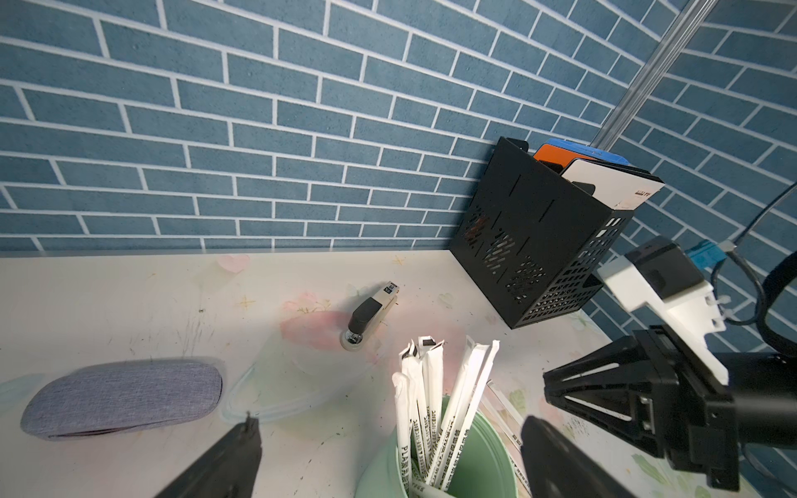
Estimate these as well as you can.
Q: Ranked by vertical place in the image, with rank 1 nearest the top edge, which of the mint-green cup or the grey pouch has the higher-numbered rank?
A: The mint-green cup.
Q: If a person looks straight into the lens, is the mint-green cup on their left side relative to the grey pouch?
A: Yes.
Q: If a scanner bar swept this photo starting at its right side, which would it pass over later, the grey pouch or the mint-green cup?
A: The grey pouch.
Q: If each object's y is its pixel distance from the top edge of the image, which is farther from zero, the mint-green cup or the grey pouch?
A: The mint-green cup.
